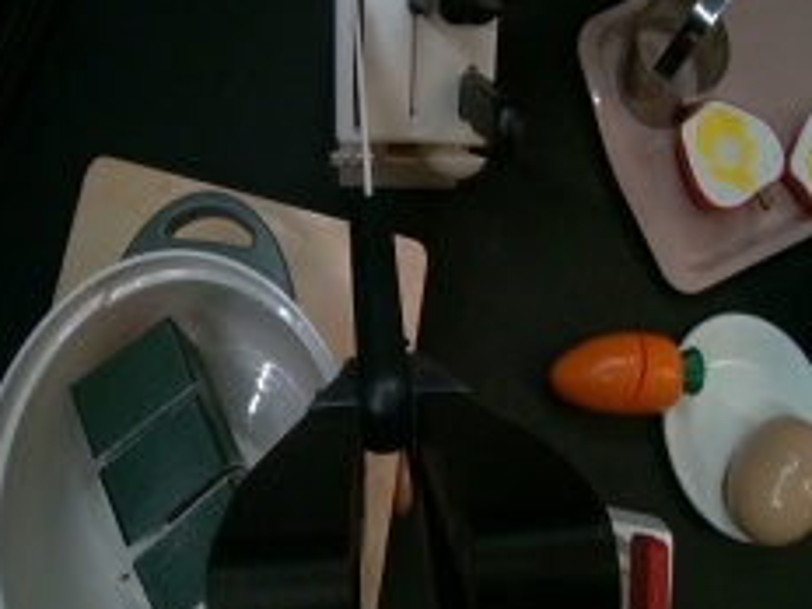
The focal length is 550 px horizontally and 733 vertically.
On which side should I place a label so it stays clear of the carrot, right or left?

left

Would a small pan to the right move the carrot closer to the edge of the picture?

no

